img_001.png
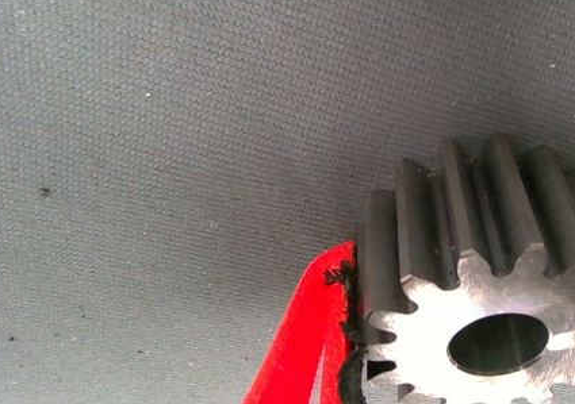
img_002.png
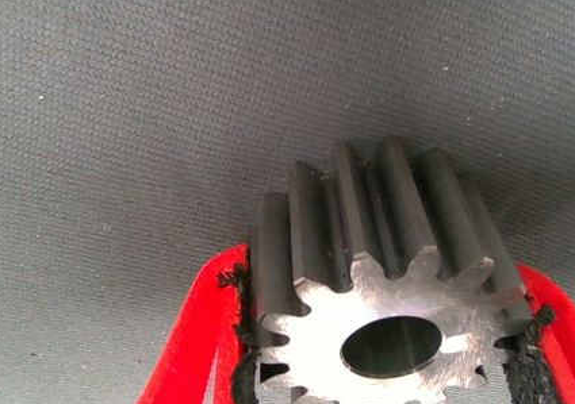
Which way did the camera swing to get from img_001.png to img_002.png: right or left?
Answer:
Right.
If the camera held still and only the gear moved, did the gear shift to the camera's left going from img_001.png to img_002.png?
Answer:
Yes.
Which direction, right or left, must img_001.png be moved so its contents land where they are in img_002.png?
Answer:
Left.
